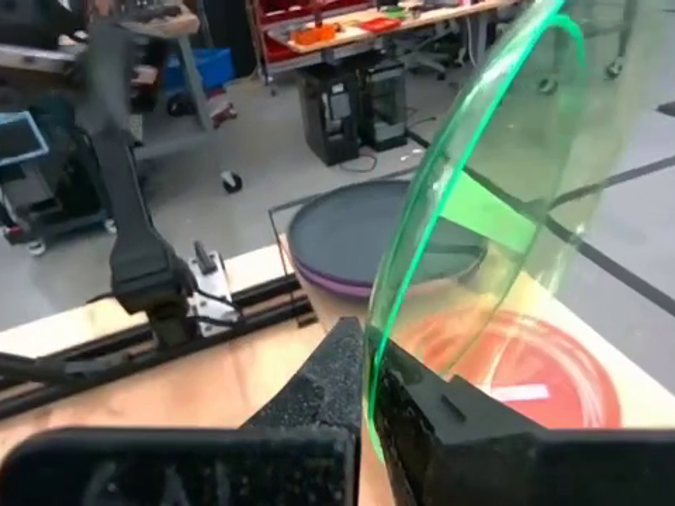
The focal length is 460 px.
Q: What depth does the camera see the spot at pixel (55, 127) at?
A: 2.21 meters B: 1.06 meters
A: A
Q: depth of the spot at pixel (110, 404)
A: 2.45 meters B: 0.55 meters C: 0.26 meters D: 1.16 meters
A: B
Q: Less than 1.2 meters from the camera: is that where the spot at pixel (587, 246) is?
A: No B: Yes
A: A
